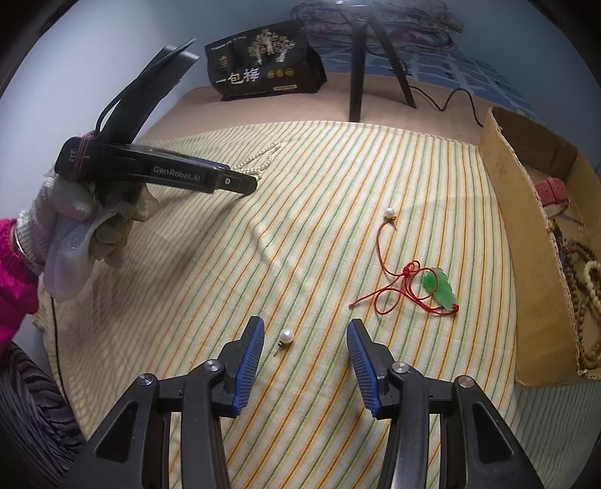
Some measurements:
**Could you estimate how much farther the point at x=194, y=293 is from the camera than the point at x=351, y=451? Tell me briefly.**
7.0 cm behind.

**Measure how much further back the point at x=201, y=276 is relative to the point at x=494, y=323. Tell me briefly.**
Approximately 6.2 cm.

**Say how far the pearl stud seen at x=286, y=335 is from the point at x=201, y=276. Tell me briefly.**
About 8.7 cm, straight-line.

**between the point at x=379, y=375 and the pearl stud seen at x=286, y=335 which is further from camera
Answer in a sentence.**
That's the pearl stud seen at x=286, y=335.

